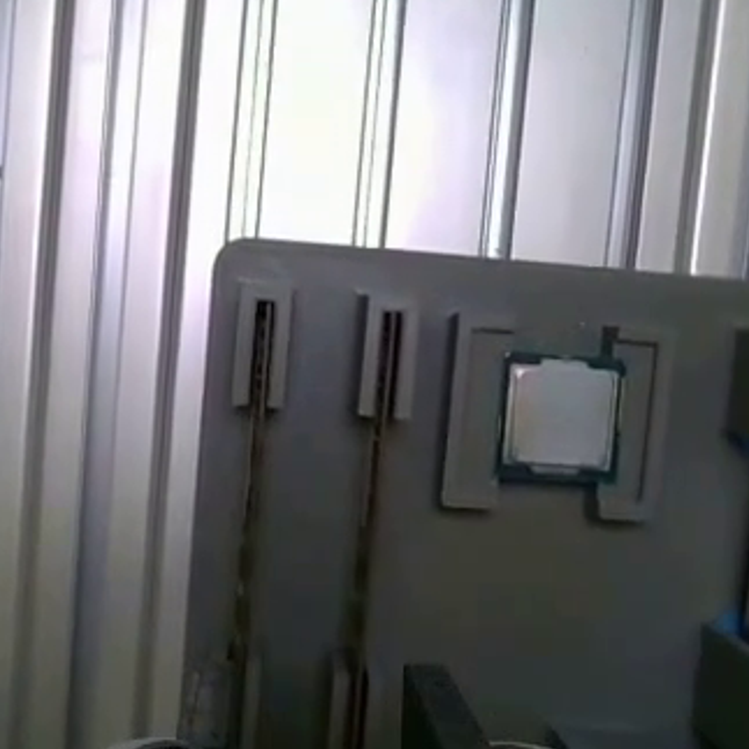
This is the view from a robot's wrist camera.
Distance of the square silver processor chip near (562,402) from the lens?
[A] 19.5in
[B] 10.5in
[B] 10.5in
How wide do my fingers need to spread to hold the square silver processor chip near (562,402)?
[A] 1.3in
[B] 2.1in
[A] 1.3in
